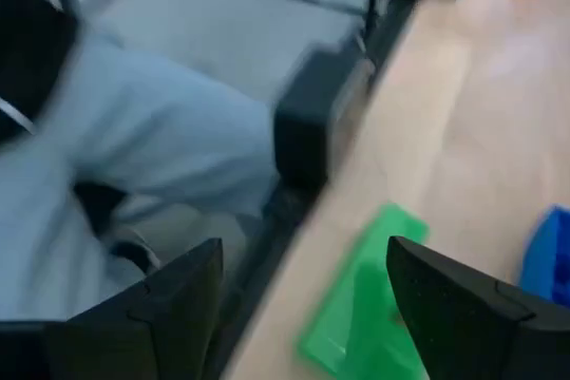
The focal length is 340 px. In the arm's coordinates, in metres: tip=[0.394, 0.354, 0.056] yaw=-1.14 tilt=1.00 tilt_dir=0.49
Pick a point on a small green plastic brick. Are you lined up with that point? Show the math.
Small green plastic brick: at (364, 301)
Where the gripper would land if lowered straight down: (305, 295)
Gap right in the picture ≈ 0.018 m
Gap up in the picture ≈ -0.013 m
Picture right, in the arm's axes = (cos(yaw), sin(yaw)) = (cos(-1.14), sin(-1.14)) = (0.418, -0.909)
Picture up, in the arm's axes = (-sin(yaw), cos(yaw)) = (0.909, 0.418)
Move = gap right × picture right + gap up × picture up = 0.018 × (0.418, -0.909) + (-0.013) × (0.909, 0.418) = (-0.004, -0.022) m
New position = tip + move = (0.394, 0.354) + (-0.004, -0.022) = (0.390, 0.332) m
Length of the move = √((-0.004)² + (-0.022)²) = 0.022 m
Lined up (within 0.02 m)? 0.022 ≥ 0.02, so no
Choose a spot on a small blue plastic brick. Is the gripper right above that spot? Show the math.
Small blue plastic brick: at (565, 263)
Where the gripper would land if lowered straight down: (305, 295)
Gap right in the picture ≈ 0.095 m
Gap up in the picture ≈ 0.003 m
Picture right, in the arm's axes = (cos(yaw), sin(yaw)) = (cos(-1.14), sin(-1.14)) = (0.418, -0.909)
Picture up, in the arm's axes = (-sin(yaw), cos(yaw)) = (0.909, 0.418)
Move = gap right × picture right + gap up × picture up = 0.095 × (0.418, -0.909) + 0.003 × (0.909, 0.418) = (0.042, -0.085) m
New position = tip + move = (0.394, 0.354) + (0.042, -0.085) = (0.436, 0.269) m
Length of the move = √(0.042² + (-0.085)²) = 0.095 m
Lined up (within 0.02 m)? 0.095 ≥ 0.02, so no
